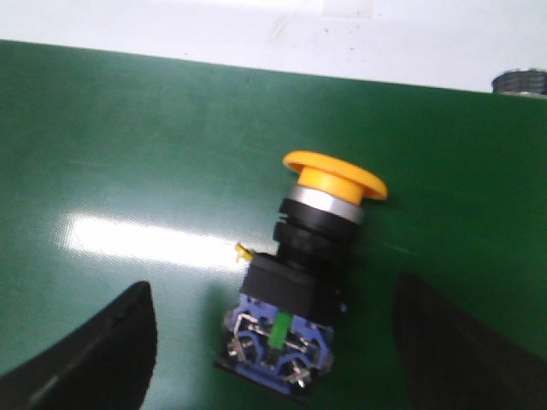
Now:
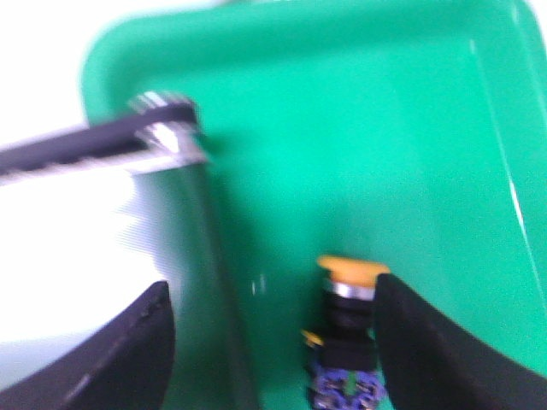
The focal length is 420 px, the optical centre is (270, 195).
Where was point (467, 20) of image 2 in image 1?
out of view
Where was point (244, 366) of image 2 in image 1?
out of view
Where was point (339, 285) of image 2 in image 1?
moved
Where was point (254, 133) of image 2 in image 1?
out of view
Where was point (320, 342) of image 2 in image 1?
moved
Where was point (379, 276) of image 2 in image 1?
on the gripper
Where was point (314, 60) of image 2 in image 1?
out of view
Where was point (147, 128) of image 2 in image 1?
out of view
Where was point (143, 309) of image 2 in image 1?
on the gripper
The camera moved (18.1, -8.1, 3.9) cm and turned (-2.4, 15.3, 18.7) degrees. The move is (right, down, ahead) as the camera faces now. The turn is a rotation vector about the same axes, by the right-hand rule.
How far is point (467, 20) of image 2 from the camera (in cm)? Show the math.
Same point in image 1: out of view, so can't triangulate
Estimated depth ~ 26.0 cm
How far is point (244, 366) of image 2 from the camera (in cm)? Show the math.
Same point in image 1: out of view, so can't triangulate
Estimated depth ~ 17.1 cm
